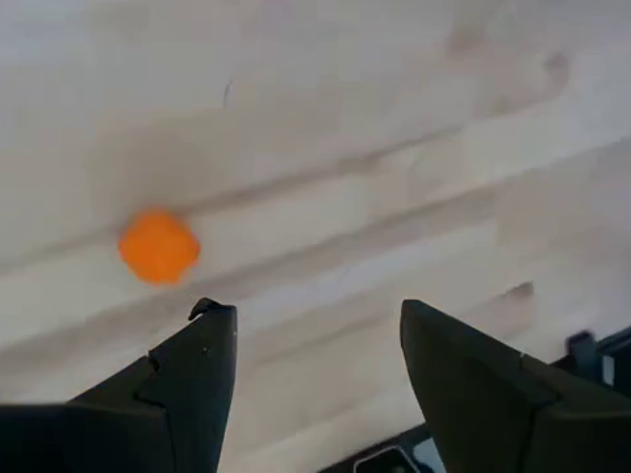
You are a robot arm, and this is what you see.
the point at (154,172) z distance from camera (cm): 23
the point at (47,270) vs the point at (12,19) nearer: point at (12,19)
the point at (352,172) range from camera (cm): 28
